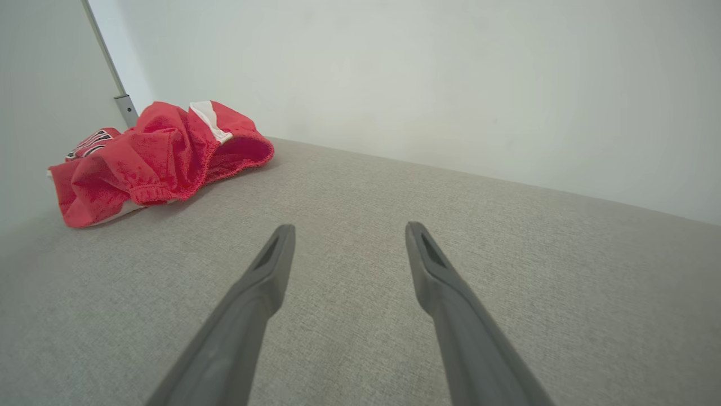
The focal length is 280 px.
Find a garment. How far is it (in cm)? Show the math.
Pixel: (186, 148)
Edge pixels: (58, 202), (245, 116)
Span in the image = sqrt((245 - 58)^2 + (202 - 116)^2) = 206 px
Real span ≈ 25.0 cm
Depth = focal length * real span / span in the image = 280 * 25.0 / 206 = 34.0 cm
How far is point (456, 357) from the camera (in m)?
0.066
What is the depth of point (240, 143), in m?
0.366
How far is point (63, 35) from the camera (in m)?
0.737
